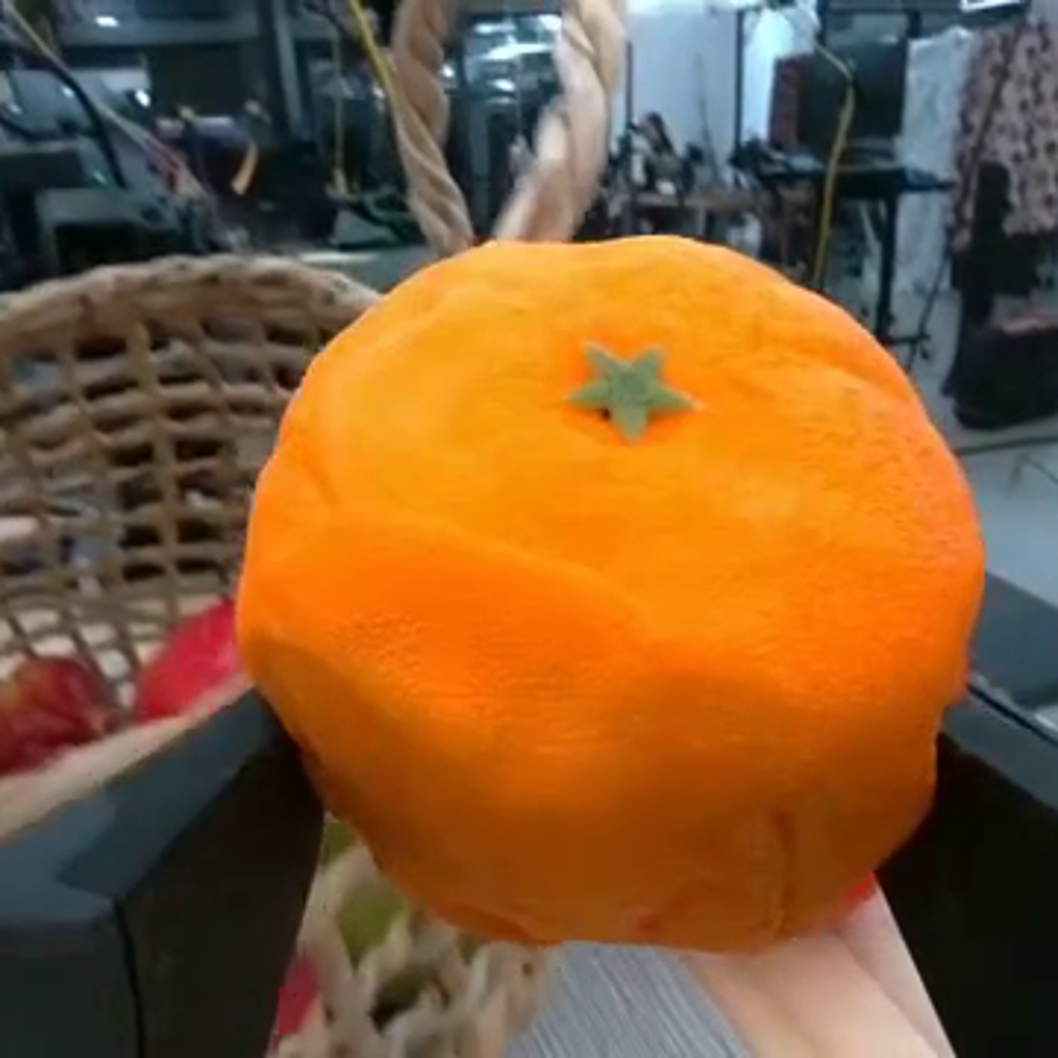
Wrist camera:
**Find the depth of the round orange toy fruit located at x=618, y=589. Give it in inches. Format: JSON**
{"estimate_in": 3.0}

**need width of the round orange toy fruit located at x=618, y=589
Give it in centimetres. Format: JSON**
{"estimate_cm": 6.5}

